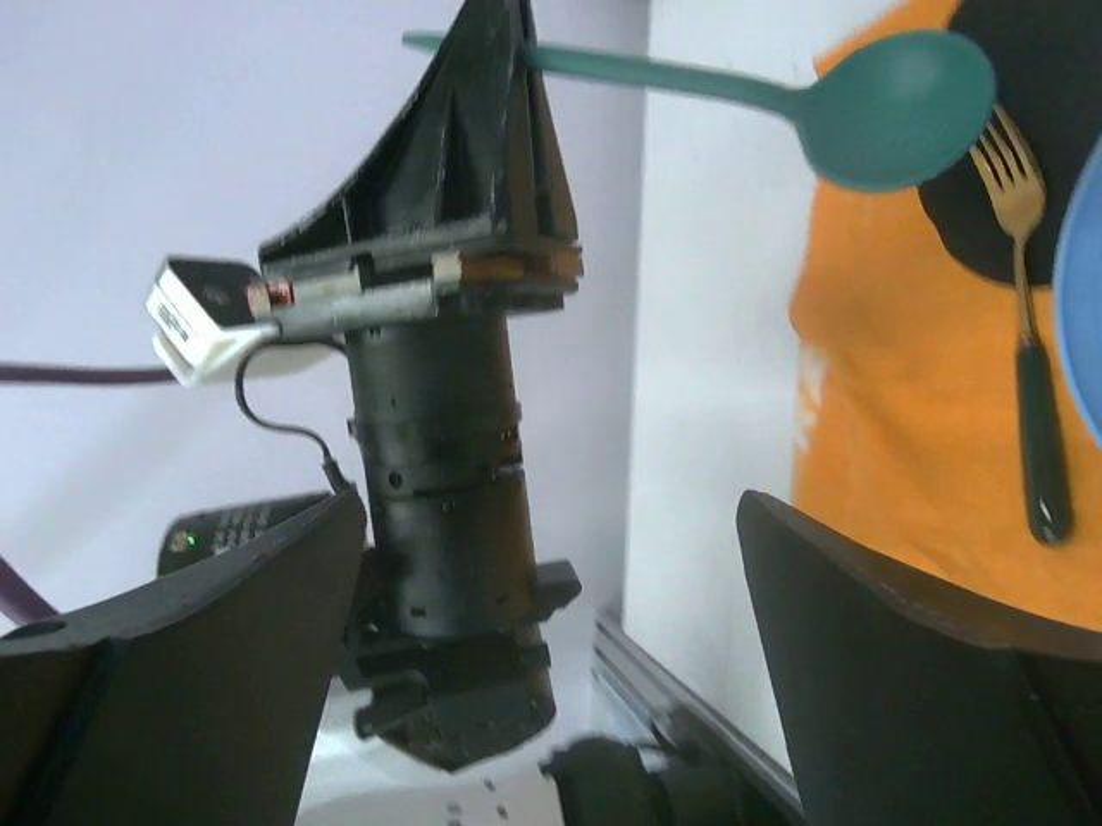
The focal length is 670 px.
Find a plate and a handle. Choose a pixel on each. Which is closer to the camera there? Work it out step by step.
Plate: pixel (1077, 279), depth ≈ 24.5 cm
Handle: pixel (1051, 515), depth ≈ 27.1 cm
Compare the depths: 24.5 < 27.1
Closer to the camera: plate
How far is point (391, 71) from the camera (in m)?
0.690
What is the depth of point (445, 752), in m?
0.238
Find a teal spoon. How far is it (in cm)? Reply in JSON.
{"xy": [885, 121], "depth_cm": 16.0}
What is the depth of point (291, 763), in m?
0.109
